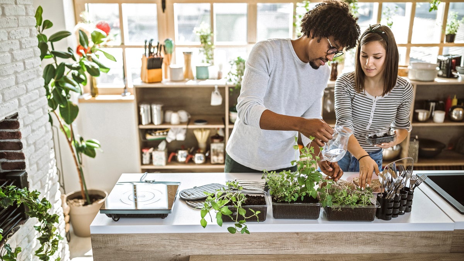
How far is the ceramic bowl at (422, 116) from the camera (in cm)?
331.1
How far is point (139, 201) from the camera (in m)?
1.52
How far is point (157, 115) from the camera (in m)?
3.30
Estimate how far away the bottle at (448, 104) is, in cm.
342.6
